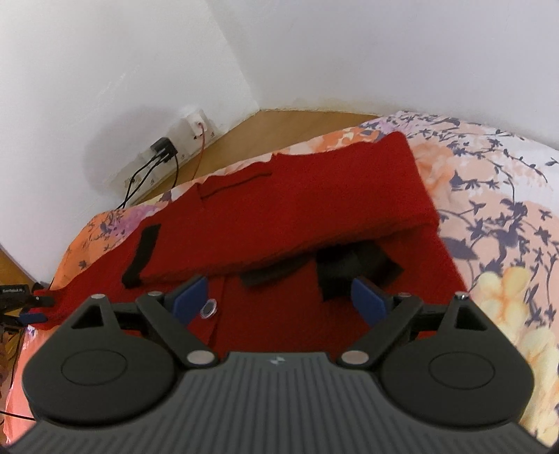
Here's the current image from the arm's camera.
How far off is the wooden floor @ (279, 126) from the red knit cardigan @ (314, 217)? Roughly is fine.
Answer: about 36cm
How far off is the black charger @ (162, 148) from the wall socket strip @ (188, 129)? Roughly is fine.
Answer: about 11cm
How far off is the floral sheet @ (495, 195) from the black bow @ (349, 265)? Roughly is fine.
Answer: about 17cm
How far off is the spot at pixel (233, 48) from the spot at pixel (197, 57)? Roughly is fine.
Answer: about 10cm
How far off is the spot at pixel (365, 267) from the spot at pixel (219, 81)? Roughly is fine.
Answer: about 59cm
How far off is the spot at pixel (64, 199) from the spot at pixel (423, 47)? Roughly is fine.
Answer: about 74cm
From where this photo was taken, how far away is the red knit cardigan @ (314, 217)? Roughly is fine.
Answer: about 26cm
